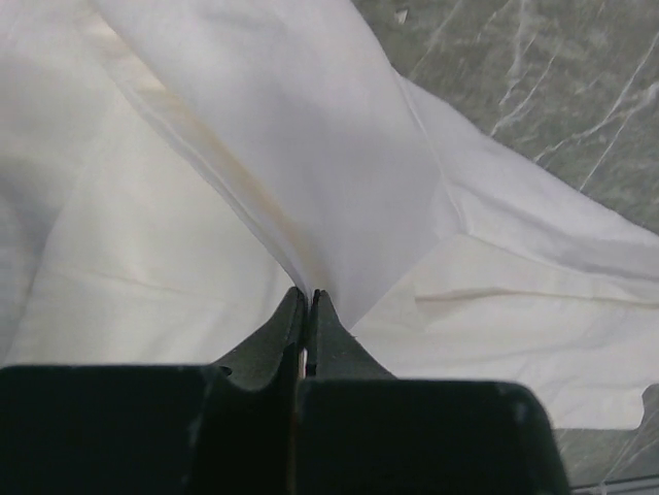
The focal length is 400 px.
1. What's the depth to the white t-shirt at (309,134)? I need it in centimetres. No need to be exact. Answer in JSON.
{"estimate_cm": 23}
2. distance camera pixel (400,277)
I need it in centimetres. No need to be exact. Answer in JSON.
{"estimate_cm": 29}
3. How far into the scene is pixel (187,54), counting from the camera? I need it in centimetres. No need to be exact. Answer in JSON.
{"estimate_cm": 20}
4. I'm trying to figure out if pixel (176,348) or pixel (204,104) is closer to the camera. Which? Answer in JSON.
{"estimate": "pixel (204,104)"}
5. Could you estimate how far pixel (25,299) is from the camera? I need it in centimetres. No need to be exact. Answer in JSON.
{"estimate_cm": 22}
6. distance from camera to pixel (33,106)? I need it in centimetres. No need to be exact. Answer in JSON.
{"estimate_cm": 20}
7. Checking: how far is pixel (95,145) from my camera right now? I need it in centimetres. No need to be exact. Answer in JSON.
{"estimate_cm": 21}
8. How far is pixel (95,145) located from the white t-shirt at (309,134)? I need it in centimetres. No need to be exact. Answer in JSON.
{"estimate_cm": 12}
